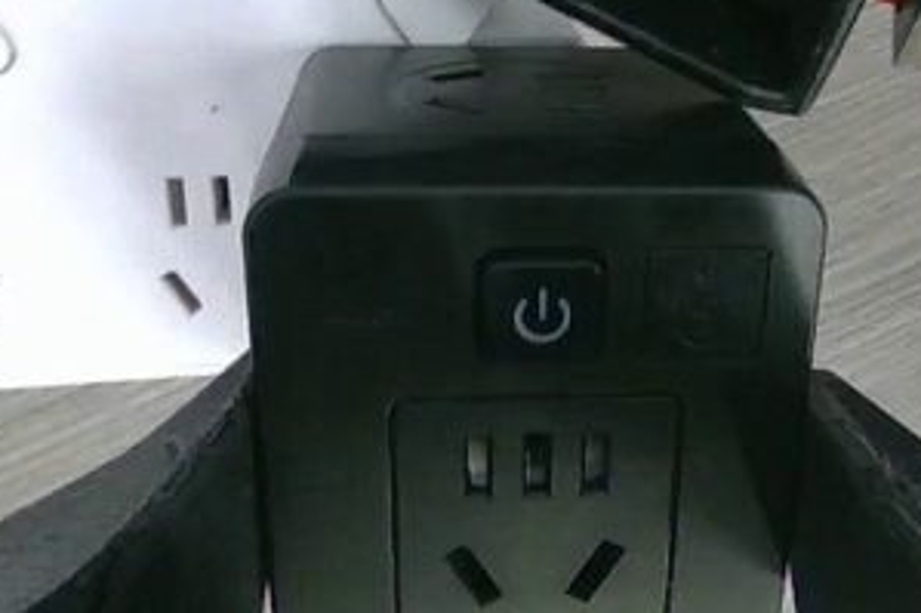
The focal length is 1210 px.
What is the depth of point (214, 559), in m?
0.102
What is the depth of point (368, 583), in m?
0.126
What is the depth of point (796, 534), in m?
0.125
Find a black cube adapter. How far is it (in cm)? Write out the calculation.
Location: (540, 263)
Endpoints: (257, 357), (808, 357)
Size in pixels = 808 − 257 = 551 px
Real size ≈ 5.6 cm
Distance from the camera = focal length × real size / size in pixels = 1210 × 5.6 / 551 = 12.3 cm
